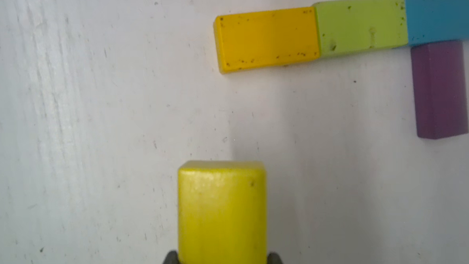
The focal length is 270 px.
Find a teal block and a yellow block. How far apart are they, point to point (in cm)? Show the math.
Teal block: at (468, 14), depth ≈ 18.2 cm
Yellow block: at (223, 188), depth ≈ 8.3 cm
Difference across the image ≈ 19.0 cm
Depth difference = 18.2 − 8.3 = 9.9 cm
Total distance = √(difference across the image² + depth difference²) = √(19.0² + 9.9²) = 21.4 cm
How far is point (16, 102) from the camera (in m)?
0.14
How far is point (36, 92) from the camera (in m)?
0.14
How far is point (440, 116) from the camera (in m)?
0.18
